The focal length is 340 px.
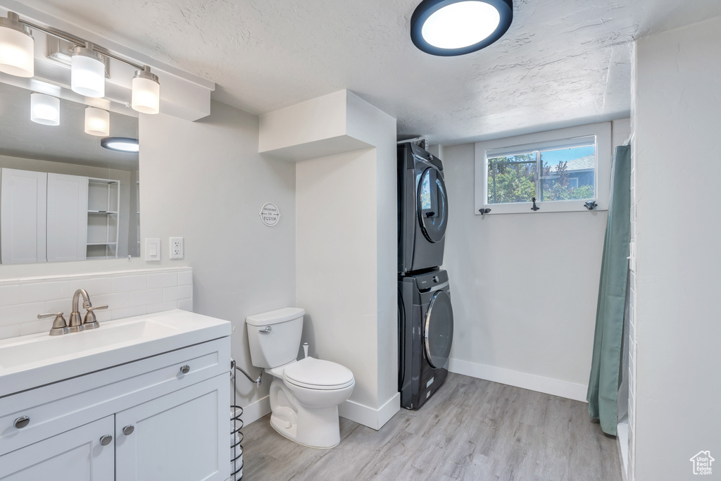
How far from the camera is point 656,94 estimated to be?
1399 mm

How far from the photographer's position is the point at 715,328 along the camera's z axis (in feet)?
4.31

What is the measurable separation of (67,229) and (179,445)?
3.62 ft

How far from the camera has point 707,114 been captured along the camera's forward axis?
1.32 meters

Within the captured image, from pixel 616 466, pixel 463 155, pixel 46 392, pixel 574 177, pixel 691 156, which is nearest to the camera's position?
pixel 46 392

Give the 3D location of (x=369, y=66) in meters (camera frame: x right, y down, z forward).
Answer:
(0.05, -0.90, 1.76)

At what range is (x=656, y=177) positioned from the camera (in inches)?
55.1

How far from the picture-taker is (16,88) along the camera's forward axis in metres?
1.44

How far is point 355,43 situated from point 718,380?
2.02 metres

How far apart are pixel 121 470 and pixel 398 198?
7.04ft

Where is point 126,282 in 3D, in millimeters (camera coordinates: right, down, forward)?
(-1196, 212, 1728)

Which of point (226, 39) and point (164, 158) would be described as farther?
point (164, 158)

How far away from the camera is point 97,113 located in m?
1.69

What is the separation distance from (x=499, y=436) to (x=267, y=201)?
7.39 ft

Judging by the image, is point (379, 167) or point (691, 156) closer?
point (691, 156)

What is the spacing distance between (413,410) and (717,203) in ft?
6.96

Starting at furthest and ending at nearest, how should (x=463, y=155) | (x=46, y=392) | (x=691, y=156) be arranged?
(x=463, y=155), (x=691, y=156), (x=46, y=392)

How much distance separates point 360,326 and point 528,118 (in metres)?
1.98

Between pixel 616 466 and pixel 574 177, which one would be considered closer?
pixel 616 466

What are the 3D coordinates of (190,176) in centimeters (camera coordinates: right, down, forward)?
(-102, -38, 203)

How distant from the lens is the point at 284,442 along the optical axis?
2.14m

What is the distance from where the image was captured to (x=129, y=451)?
4.13ft

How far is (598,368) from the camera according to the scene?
231 cm
